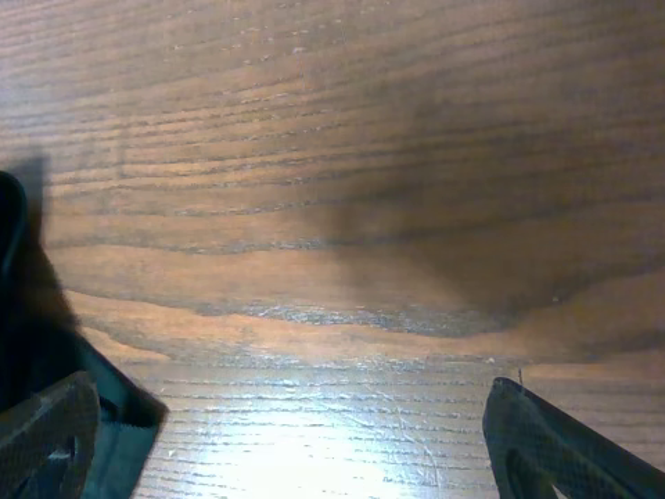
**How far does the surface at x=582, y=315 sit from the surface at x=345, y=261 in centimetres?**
8.4

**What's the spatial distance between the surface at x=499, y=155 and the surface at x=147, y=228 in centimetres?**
15.2

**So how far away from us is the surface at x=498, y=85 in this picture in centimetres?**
17.5

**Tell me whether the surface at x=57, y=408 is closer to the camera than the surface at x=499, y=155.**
yep

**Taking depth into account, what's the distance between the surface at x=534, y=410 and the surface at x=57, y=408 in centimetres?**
8.4

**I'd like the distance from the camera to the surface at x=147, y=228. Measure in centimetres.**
20.1

